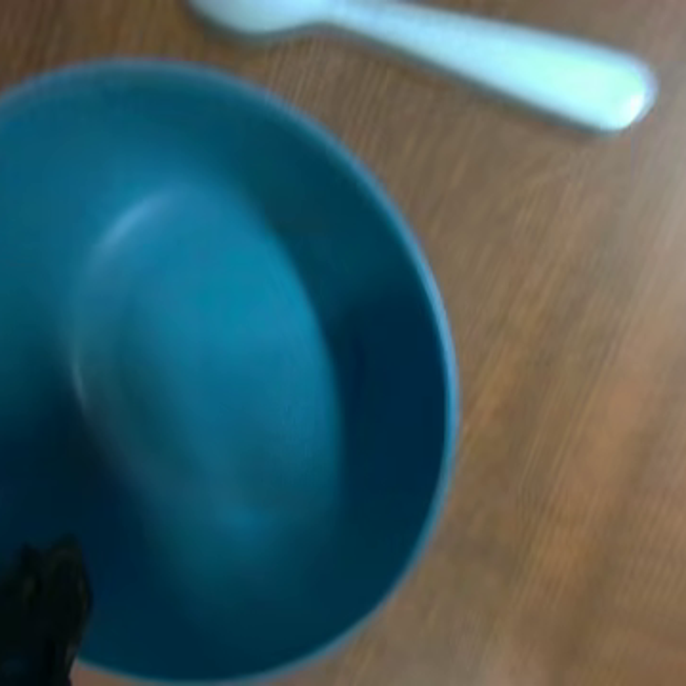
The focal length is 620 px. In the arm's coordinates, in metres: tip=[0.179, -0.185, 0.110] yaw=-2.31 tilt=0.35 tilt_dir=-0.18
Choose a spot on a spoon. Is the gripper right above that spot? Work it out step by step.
Spoon: at (584, 82)
Going straight down, the gripper lands at: (438, 424)
Error right in the image ≈ 0.039 m
Error up in the image ≈ 0.100 m
Image right, in the arm's axes = (cos(yaw), sin(yaw)) = (cos(-2.31), sin(-2.31)) = (-0.674, -0.739)
Image up, in the arm's axes = (-sin(yaw), cos(yaw)) = (0.739, -0.674)
Move = error right × image right + error up × image up = 0.039 × (-0.674, -0.739) + 0.100 × (0.739, -0.674) = (0.048, -0.096) m
Goal = tip + move = (0.179, -0.185) + (0.048, -0.096) = (0.227, -0.281) m
Distance to move = √(0.048² + (-0.096)²) = 0.107 m
Lined up (within 0.02 m)? 0.107 ≥ 0.02, so no
